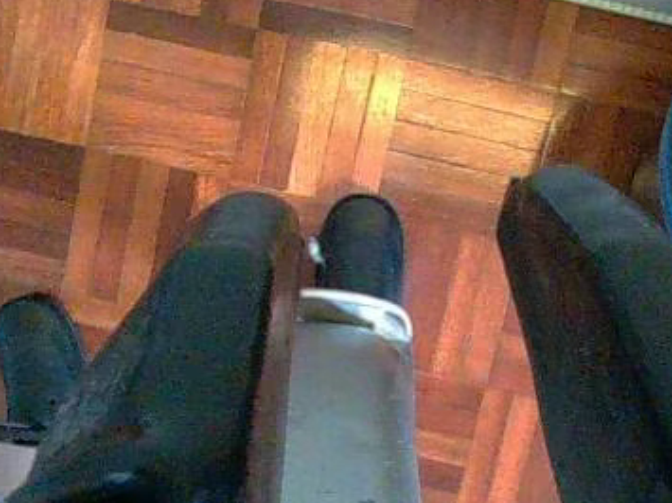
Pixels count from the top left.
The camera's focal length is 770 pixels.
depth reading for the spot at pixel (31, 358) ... 25.3 inches
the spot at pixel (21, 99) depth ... 26.7 inches
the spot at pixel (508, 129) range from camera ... 24.9 inches
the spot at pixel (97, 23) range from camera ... 26.1 inches
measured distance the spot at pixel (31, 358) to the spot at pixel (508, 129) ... 17.1 inches
